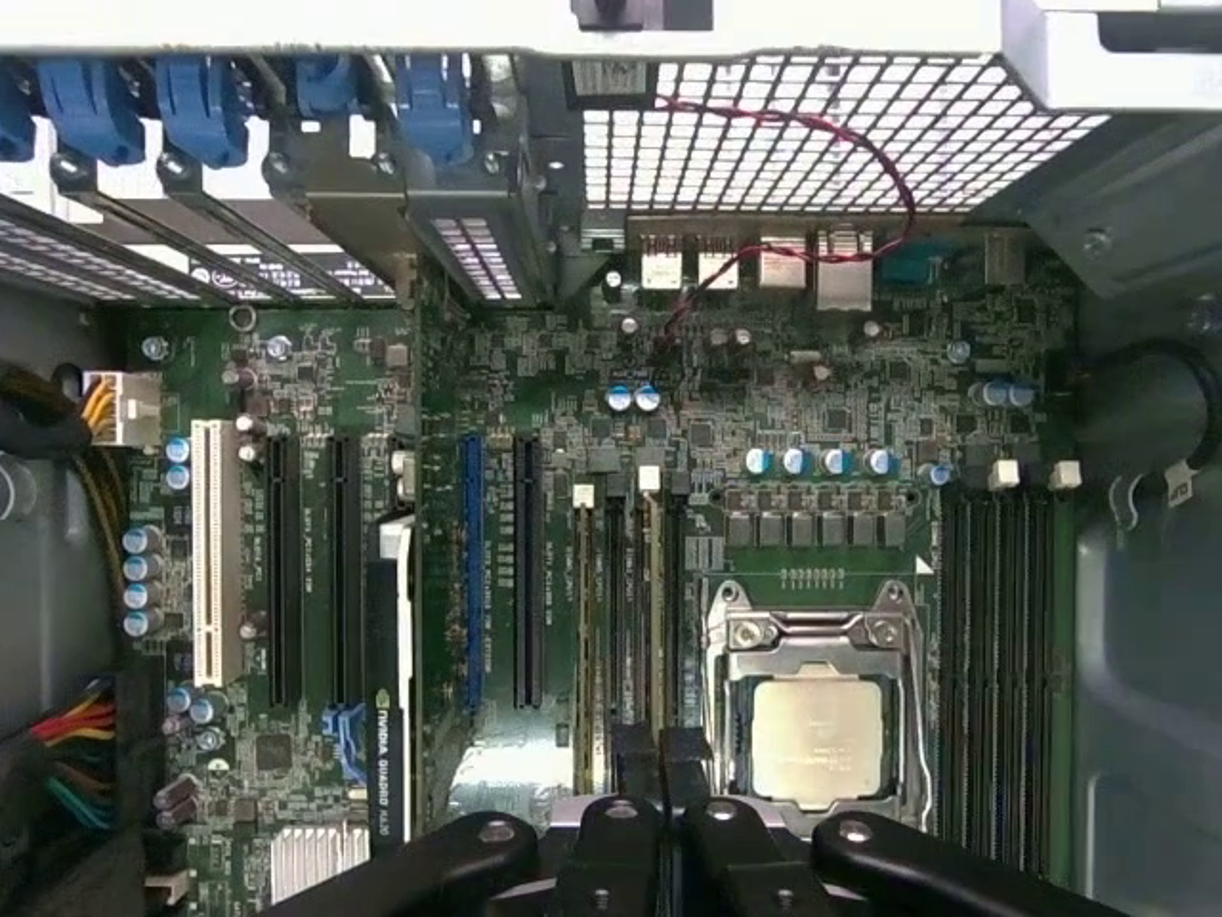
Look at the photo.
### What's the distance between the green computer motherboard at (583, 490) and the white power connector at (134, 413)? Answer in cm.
14.1 cm

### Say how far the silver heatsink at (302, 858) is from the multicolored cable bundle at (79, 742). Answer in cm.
7.7 cm

